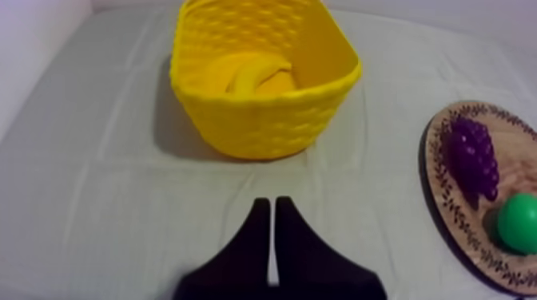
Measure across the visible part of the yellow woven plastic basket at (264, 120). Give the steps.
Physical size ≈ 17.9 cm
Edge pixels: (171, 80), (358, 80)
Size in pixels = 358 − 171 = 187 px
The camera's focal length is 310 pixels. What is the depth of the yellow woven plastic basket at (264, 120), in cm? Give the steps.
Depth = focal length × physical size ÷ size in pixels = 310 × 17.9 ÷ 187 = 29.7 cm
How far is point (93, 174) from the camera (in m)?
0.347
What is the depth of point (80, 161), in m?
0.355
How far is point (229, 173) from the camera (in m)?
0.355
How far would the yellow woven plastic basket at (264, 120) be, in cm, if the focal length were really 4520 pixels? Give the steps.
Depth = focal length × physical size ÷ size in pixels = 4520 × 17.9 ÷ 187 = 432.7 cm
